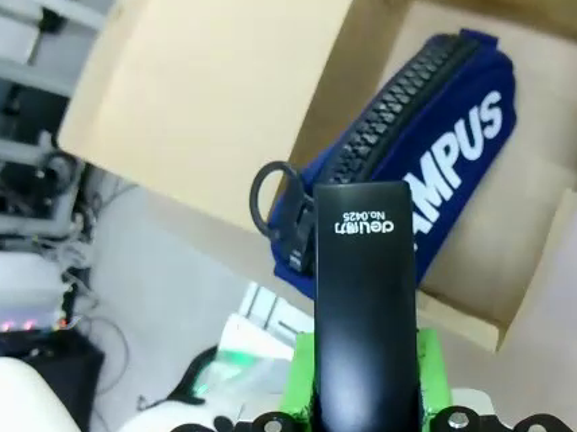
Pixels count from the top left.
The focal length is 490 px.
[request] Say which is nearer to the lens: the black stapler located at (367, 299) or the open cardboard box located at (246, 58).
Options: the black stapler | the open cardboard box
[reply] the black stapler
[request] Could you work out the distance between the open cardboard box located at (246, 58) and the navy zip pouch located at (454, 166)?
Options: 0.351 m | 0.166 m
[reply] 0.166 m
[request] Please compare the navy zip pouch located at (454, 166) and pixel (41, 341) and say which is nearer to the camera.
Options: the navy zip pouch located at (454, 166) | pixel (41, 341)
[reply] the navy zip pouch located at (454, 166)
